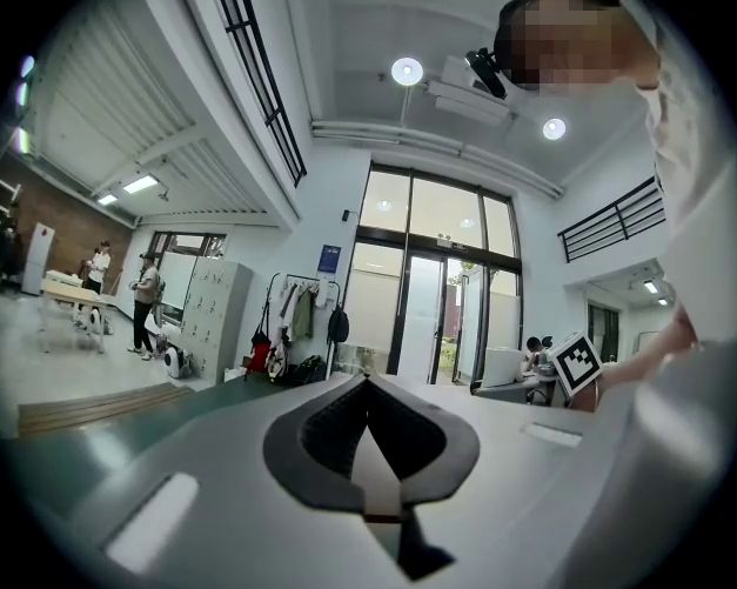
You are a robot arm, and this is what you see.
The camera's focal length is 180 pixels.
Estimate the distance between the camera and the coat rack @ (x=299, y=327).
[1] 2.06 metres
[2] 4.33 metres
[3] 2.99 metres
[4] 1.42 metres
[1] 2.06 metres
Estimate the distance between the camera and the point at (x=372, y=135).
[1] 2.81 metres
[2] 4.10 metres
[1] 2.81 metres
Estimate the distance between the camera and the point at (x=489, y=263).
[1] 2.99 metres
[2] 1.67 metres
[1] 2.99 metres
Estimate the distance between the camera and the point at (x=387, y=241).
[1] 3.03 metres
[2] 5.95 metres
[1] 3.03 metres
Estimate the distance between the camera and the point at (x=387, y=227).
[1] 5.42 metres
[2] 3.10 metres
[2] 3.10 metres
Estimate the distance between the camera and the point at (x=246, y=389).
[1] 3.55 metres
[2] 1.66 metres
[2] 1.66 metres
